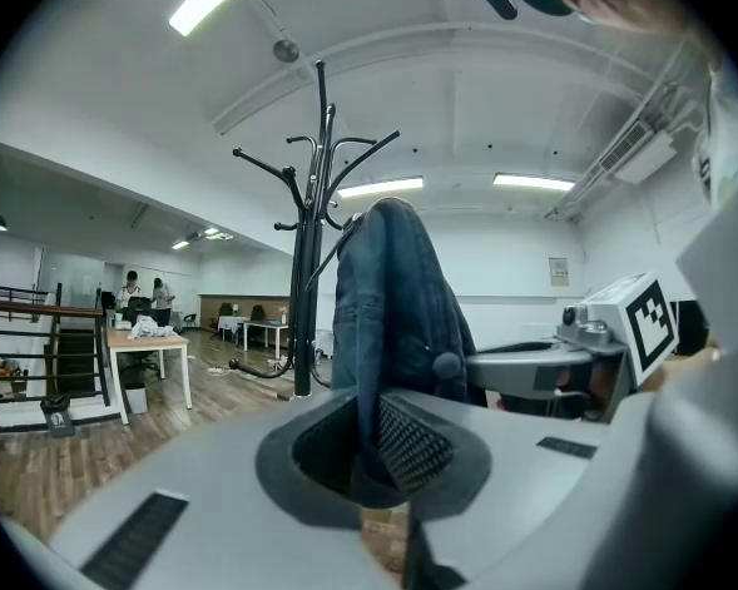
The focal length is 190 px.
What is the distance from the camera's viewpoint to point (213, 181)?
1859 millimetres

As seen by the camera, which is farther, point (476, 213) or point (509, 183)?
point (476, 213)

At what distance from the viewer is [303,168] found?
8.812 ft

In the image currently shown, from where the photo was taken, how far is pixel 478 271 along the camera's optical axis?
328.4 centimetres

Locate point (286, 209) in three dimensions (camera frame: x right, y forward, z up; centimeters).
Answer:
(-155.0, 319.7, 160.9)

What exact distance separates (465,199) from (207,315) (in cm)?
756.1

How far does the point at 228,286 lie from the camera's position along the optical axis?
459.0 centimetres

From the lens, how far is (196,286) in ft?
15.586

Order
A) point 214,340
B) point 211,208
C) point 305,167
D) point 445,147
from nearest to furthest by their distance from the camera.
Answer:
point 211,208, point 445,147, point 305,167, point 214,340

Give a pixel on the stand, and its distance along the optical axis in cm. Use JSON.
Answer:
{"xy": [305, 272], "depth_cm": 33.9}

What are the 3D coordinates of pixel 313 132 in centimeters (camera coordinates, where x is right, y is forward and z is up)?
(-73.0, 201.9, 220.7)

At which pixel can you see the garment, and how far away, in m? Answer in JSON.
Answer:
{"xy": [392, 303], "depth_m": 0.109}

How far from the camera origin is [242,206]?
7.775 ft

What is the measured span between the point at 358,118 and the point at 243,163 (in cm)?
183.7

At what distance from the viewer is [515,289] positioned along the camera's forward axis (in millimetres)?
3092

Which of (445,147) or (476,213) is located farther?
(476,213)

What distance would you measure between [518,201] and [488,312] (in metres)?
2.236

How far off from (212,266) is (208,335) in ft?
6.985

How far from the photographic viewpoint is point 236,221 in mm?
2310
